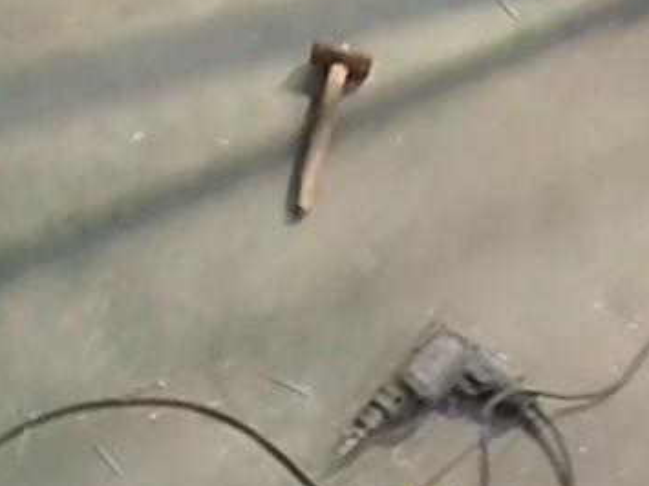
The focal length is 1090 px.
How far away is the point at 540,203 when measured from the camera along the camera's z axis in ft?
4.754

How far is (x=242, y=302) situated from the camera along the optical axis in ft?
4.487

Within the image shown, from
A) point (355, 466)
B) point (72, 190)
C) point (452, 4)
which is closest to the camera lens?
point (355, 466)

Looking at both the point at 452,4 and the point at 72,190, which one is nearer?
the point at 72,190

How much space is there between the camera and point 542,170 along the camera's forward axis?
1467 millimetres

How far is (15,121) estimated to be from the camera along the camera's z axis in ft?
4.792

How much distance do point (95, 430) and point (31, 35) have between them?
57.4 centimetres

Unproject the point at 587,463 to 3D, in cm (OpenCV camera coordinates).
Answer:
(31.1, 26.0, 127.8)

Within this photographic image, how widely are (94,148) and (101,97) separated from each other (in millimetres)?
93

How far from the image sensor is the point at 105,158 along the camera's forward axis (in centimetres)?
146.4

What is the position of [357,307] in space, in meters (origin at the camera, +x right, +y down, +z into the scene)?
(0.042, 0.082, 1.378)

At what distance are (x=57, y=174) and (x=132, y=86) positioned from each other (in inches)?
7.07

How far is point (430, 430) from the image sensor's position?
1274 millimetres

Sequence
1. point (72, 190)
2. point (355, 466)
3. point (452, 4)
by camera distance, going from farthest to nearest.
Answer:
1. point (452, 4)
2. point (72, 190)
3. point (355, 466)

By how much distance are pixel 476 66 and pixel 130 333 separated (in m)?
0.609

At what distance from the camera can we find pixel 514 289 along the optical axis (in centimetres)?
139.5

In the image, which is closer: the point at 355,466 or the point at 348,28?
the point at 355,466

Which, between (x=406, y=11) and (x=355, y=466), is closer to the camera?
(x=355, y=466)

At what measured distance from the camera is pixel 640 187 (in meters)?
1.476

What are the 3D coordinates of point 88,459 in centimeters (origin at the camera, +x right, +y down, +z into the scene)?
(-26.5, 24.4, 125.4)

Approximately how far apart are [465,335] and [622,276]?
9.21 inches

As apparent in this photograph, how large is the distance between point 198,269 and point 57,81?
34.2 cm

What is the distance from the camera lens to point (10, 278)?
1359mm
